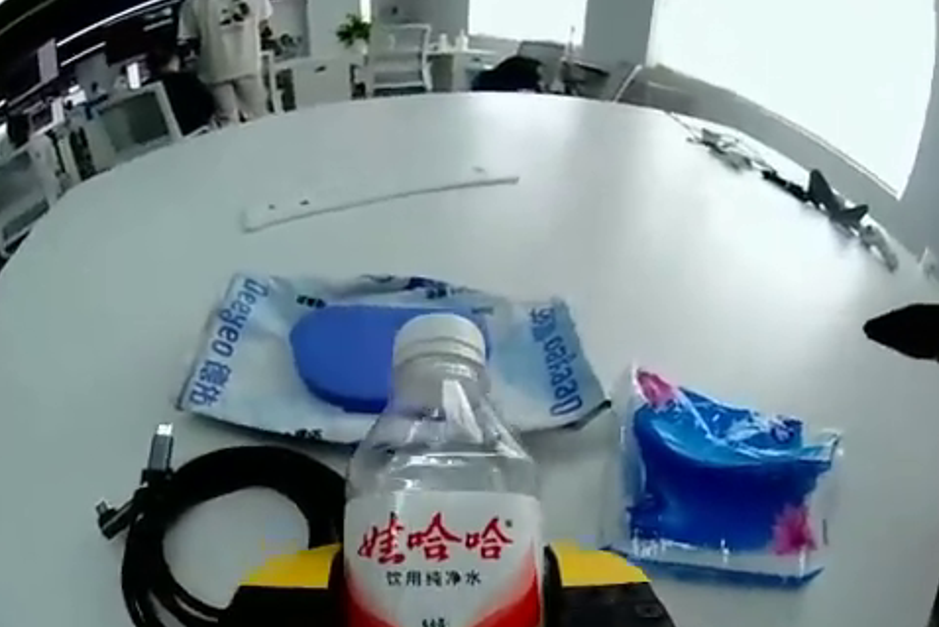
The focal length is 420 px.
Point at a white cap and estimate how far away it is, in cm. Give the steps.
Pixel: (441, 333)
Opposite edges: (396, 340), (483, 336)
Span in the image = √((483 - 396)² + (340 - 336)²) = 87 px
Real span ≈ 2.4 cm
Distance = focal length · real span / span in the image = 420 · 2.4 / 87 = 11.6 cm
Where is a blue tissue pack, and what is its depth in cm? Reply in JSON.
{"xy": [725, 484], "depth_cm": 15.2}
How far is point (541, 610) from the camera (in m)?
0.084
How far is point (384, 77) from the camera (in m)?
2.459
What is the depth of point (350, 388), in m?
0.201
